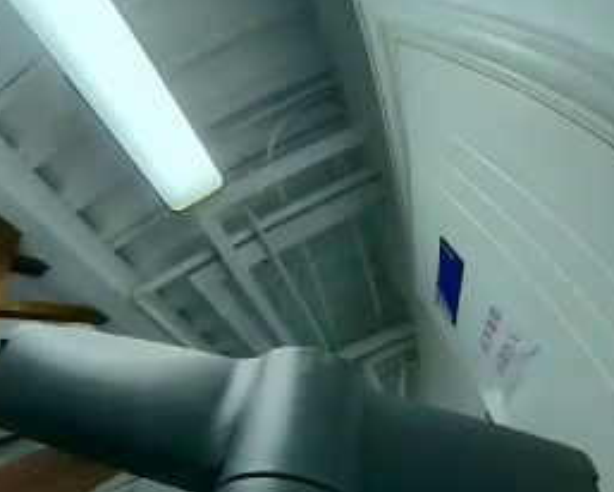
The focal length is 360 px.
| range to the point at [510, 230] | 677mm. |
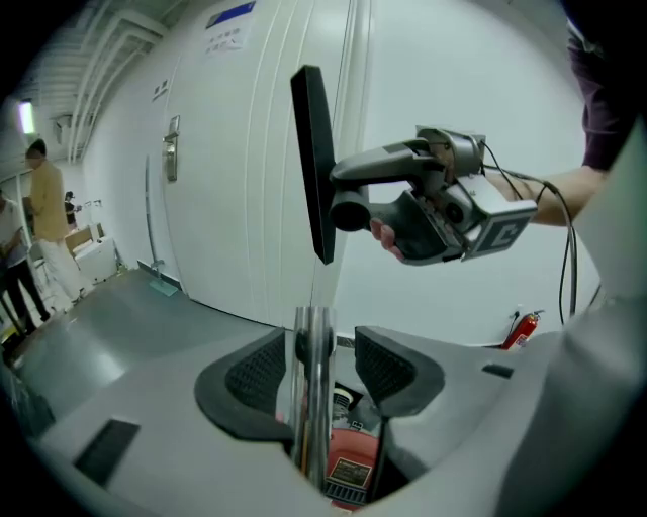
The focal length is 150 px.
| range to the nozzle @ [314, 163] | 151mm. |
